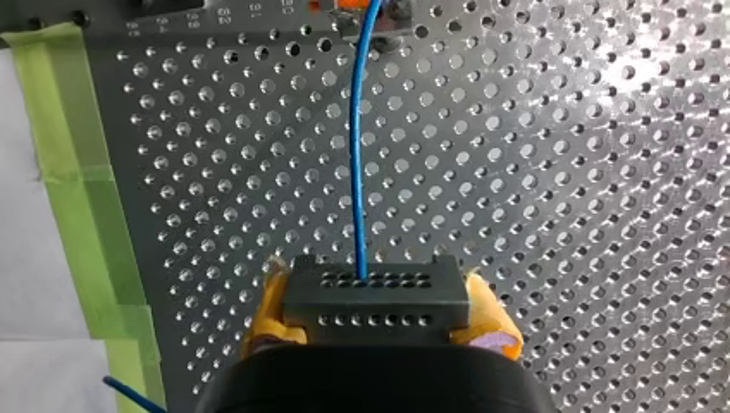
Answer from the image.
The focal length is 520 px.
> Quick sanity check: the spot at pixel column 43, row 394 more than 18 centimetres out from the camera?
Yes
